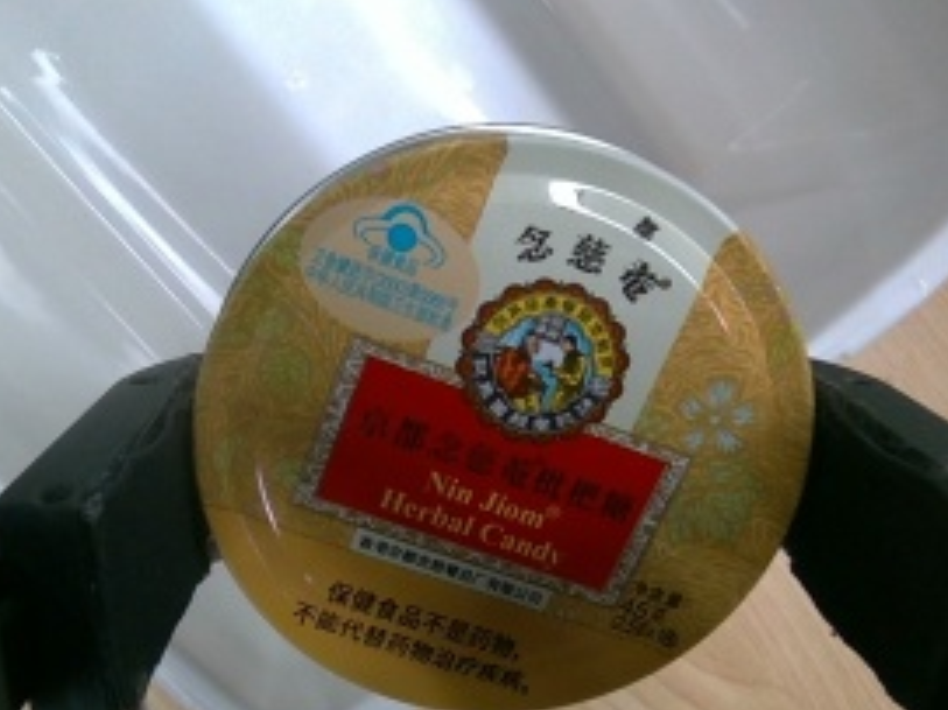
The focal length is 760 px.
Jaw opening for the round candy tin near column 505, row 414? ~6.1 centimetres
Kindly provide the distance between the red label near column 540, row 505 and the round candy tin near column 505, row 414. ~1.0 centimetres
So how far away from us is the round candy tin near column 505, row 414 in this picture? ~7.3 centimetres
